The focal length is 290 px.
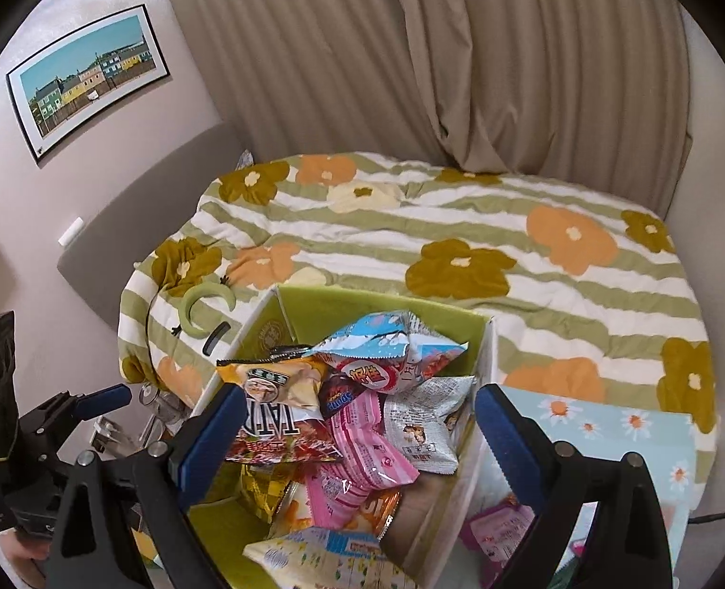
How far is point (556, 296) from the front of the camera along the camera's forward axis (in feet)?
1.881

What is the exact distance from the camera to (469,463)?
18.6 cm

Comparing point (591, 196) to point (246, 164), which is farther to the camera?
point (246, 164)

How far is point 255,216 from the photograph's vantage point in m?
1.012

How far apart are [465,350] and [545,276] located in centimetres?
49.7

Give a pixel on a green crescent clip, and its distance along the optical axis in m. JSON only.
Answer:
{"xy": [188, 308], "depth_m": 0.770}

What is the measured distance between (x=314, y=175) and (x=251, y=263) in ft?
1.485

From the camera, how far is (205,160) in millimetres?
1119

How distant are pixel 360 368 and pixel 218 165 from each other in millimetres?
1356

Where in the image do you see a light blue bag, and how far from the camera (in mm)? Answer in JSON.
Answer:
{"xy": [386, 344], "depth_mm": 233}

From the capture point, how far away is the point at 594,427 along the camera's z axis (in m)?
0.248

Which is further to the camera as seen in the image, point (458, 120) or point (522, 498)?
point (458, 120)

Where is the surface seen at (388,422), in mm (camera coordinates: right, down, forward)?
(25, 121, 256)

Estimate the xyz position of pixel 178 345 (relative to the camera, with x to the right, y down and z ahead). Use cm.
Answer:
(-54.8, 14.6, 73.3)

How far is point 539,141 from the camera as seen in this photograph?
0.875m

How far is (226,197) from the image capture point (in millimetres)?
1010

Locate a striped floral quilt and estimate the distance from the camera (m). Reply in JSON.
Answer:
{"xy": [452, 230], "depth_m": 0.793}

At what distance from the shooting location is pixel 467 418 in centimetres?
25.0

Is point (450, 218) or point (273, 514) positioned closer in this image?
point (273, 514)

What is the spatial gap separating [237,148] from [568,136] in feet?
4.999

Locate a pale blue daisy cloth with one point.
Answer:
(618, 429)
